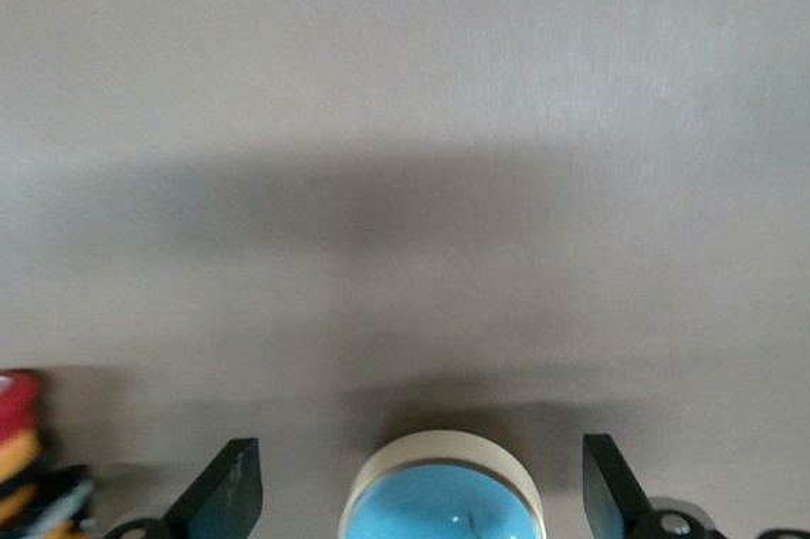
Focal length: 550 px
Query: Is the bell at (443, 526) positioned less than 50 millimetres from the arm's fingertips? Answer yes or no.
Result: Yes
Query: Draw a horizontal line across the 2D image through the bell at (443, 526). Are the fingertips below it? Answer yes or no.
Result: No
